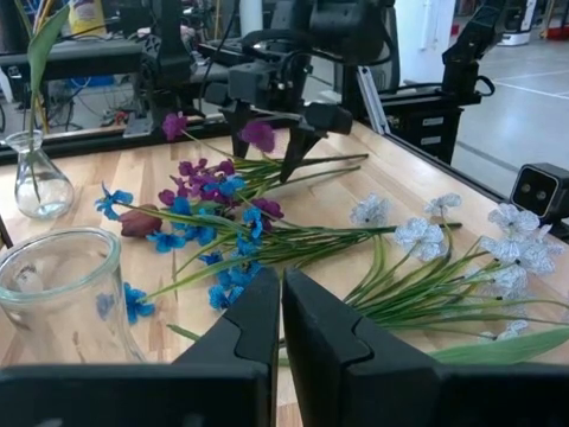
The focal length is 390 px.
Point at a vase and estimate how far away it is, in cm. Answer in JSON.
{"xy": [43, 184], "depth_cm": 49.4}
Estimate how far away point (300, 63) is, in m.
0.42
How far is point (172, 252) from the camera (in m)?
0.42
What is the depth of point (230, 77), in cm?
42.0
